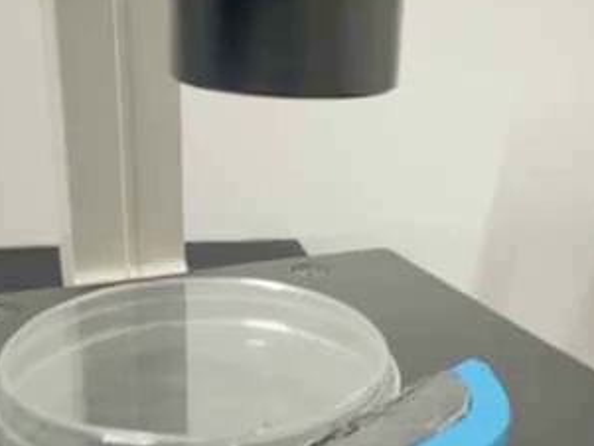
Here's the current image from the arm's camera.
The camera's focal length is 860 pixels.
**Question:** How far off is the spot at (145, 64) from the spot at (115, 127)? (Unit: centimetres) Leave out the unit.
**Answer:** 2.3

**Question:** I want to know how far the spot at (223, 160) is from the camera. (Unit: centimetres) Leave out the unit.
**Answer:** 68.7

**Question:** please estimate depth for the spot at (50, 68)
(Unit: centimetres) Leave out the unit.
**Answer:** 28.9

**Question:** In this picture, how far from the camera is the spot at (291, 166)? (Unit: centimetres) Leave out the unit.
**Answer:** 62.1

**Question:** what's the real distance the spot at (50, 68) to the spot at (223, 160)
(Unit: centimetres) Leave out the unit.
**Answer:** 39.9

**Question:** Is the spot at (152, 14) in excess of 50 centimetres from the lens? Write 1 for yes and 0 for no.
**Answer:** 0

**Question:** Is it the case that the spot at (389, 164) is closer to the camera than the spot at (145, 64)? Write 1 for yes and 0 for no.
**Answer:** 0

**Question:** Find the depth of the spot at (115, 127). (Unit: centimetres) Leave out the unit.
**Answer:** 29.4

